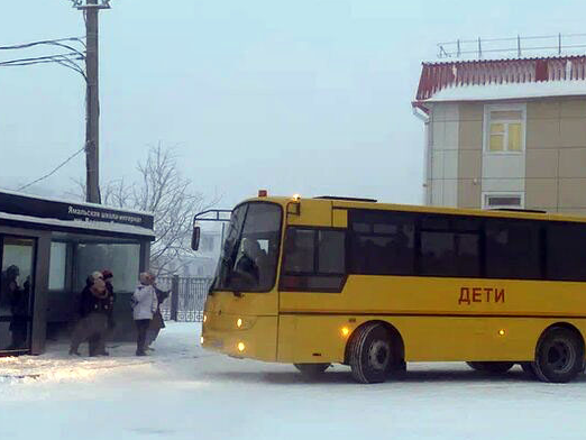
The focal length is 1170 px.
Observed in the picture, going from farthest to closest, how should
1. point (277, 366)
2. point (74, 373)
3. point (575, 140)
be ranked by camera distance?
point (575, 140) > point (277, 366) > point (74, 373)

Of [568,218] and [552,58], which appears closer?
[568,218]

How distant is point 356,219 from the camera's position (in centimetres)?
1949

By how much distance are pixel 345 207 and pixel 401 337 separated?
242 cm

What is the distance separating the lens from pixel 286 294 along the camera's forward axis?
18743 millimetres

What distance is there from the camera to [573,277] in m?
21.0

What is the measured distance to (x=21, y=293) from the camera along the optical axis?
2084 cm

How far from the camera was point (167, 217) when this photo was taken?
5287cm

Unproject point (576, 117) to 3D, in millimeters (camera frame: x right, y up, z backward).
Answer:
(9089, 3293, -37205)

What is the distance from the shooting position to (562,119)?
37368mm

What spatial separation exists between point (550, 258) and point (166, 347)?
865 cm

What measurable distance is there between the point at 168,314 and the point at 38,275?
17.9 metres

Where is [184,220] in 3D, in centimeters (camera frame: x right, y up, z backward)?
(-497, -2, -5361)

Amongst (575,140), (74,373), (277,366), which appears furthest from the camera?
(575,140)

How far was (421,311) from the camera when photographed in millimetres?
19732

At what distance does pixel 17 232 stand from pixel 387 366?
6.85 metres

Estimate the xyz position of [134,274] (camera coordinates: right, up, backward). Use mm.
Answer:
(-3375, -1156, -24852)

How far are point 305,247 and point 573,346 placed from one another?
18.1ft

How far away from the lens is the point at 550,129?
37534 mm

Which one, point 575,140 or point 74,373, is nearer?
point 74,373

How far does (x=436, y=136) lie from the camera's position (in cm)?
3921

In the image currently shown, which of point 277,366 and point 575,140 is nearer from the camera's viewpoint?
point 277,366

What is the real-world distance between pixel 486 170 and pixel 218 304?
67.2 ft
